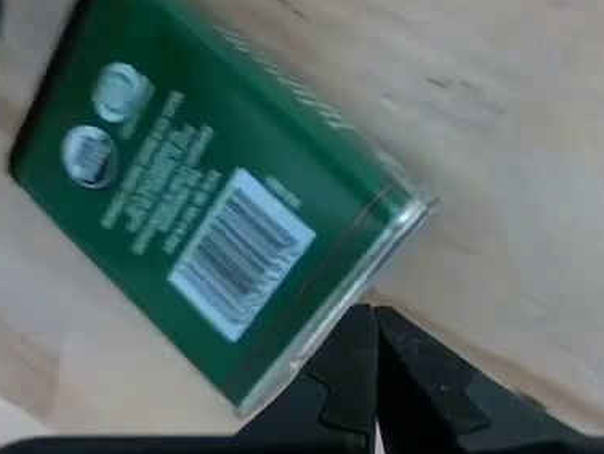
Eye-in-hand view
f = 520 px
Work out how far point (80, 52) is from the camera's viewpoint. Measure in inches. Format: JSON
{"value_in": 4.3}
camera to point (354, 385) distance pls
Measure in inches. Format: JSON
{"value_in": 2.7}
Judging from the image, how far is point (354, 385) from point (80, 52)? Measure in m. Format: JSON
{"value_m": 0.088}
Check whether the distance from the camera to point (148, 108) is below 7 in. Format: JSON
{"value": true}
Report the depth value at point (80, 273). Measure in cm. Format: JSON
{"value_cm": 16.0}
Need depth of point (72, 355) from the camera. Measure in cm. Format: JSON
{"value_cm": 16.7}
